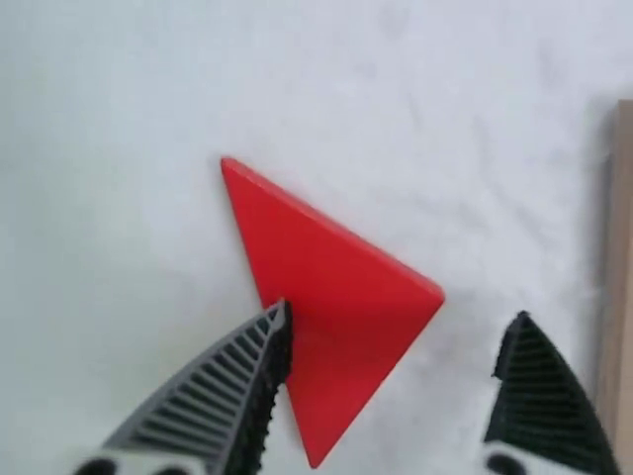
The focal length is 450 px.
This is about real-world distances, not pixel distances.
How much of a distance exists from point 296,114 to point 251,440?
0.261 ft

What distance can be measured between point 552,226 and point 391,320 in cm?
5.2

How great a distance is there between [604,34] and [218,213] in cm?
11.0

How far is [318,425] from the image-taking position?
13.6 centimetres

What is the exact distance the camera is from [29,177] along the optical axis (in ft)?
0.417

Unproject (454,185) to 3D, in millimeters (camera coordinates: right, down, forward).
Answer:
(38, -14, 122)

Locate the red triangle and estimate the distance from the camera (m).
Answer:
(326, 287), 0.121 m

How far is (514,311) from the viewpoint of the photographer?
0.131 m

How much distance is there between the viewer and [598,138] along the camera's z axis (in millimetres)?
117

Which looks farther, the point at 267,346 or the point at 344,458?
the point at 344,458

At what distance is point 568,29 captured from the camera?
0.111 metres

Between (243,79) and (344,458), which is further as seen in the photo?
(344,458)

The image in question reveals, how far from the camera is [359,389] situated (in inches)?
5.10

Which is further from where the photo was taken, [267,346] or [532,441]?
[267,346]

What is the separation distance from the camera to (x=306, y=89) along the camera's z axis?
0.385ft

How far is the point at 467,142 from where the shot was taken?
119 mm

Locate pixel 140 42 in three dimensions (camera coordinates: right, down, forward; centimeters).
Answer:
(-4.5, -5.1, 11.6)

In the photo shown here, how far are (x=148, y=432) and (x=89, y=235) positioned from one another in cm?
7.1
